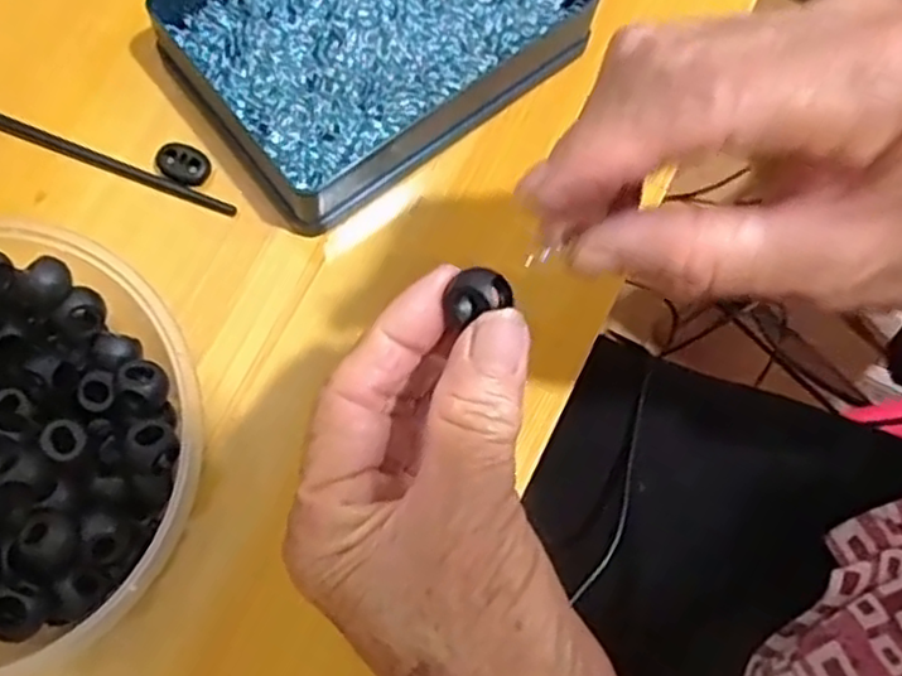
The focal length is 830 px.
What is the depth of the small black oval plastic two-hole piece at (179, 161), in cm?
33.1
